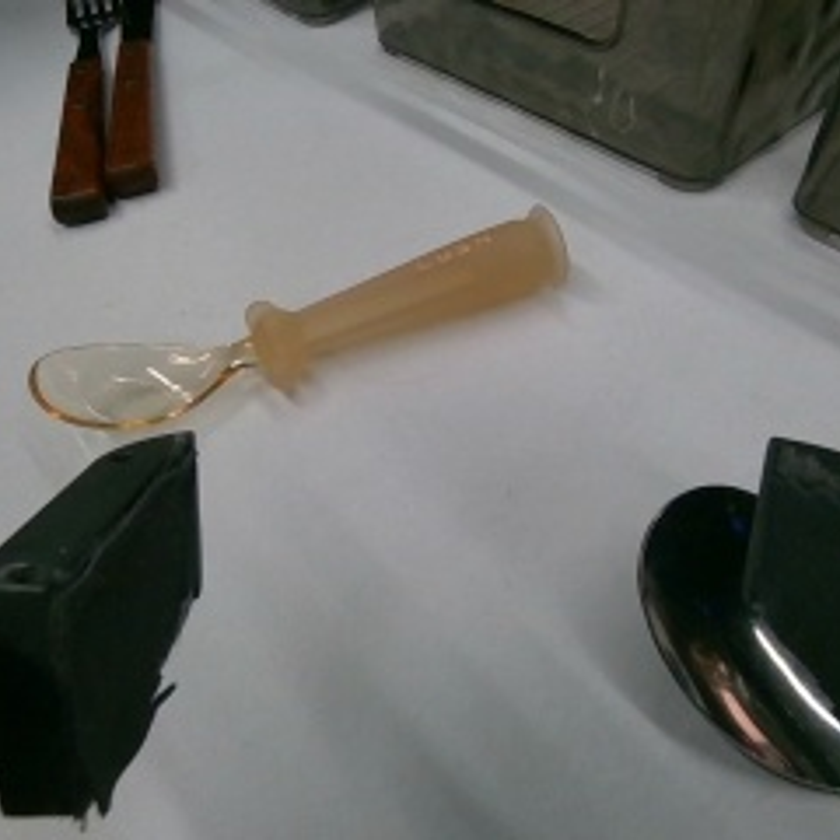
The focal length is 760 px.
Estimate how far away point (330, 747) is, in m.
0.129
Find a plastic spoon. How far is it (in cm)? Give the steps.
Location: (106, 386)
Edge pixels: (43, 409), (563, 254)
Size in pixels = √((563 - 43)² + (409 - 254)²) = 543 px
Actual size ≈ 13.3 cm
Distance from the camera = focal length · actual size / size in pixels = 760 · 13.3 / 543 = 18.6 cm
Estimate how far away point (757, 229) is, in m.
0.203
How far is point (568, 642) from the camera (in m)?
0.137
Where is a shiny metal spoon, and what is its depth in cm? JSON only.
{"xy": [747, 687], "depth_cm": 11.3}
